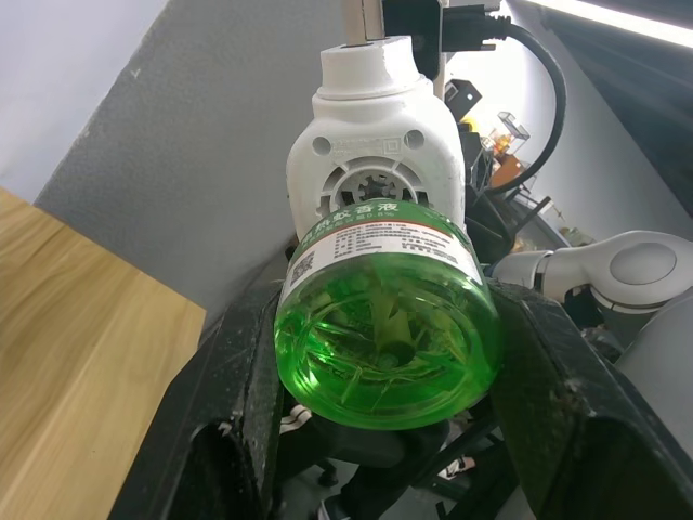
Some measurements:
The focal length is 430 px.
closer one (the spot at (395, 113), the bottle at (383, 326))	the bottle at (383, 326)
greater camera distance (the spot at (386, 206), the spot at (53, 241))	the spot at (53, 241)
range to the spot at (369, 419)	8.8 cm
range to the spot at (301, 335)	8.0 cm
